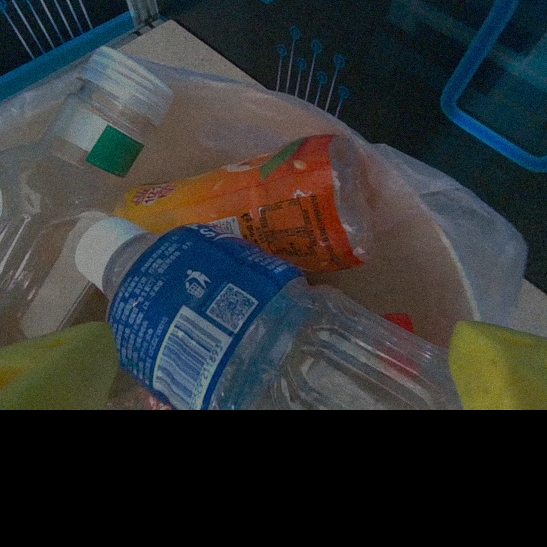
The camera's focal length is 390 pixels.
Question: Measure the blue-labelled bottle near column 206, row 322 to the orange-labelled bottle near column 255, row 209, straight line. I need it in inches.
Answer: 2.4

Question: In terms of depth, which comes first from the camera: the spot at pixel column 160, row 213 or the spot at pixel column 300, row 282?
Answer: spot at pixel column 300, row 282

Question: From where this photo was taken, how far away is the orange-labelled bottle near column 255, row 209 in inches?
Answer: 6.4

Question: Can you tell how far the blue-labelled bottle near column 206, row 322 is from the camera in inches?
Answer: 4.5

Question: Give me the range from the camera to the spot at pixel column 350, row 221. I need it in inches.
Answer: 6.2

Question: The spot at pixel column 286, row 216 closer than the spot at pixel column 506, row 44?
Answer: Yes.

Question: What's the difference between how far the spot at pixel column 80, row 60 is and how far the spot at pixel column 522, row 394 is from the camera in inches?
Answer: 23.2

